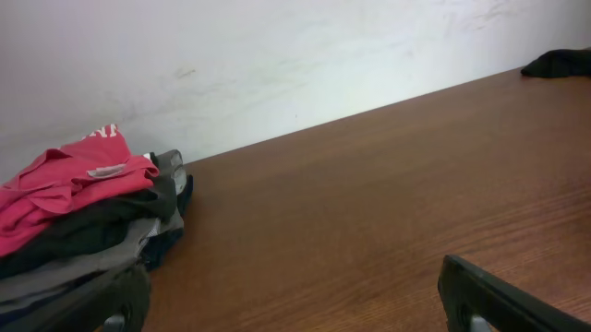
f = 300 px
how far in front of the tool tip is the red shirt @ 85,171, along the approach
[a] 247 mm [b] 118 mm
Answer: a
State whether the black garment @ 87,231 appears left or right of the gripper.
[a] left [b] right
Answer: a
Is the red shirt @ 85,171 right of the gripper or left of it?
[a] left [b] right
Answer: a
How much reach is still needed along the approach axis to get level with the black garment @ 87,231?
[a] 340 mm [b] 189 mm
Answer: b
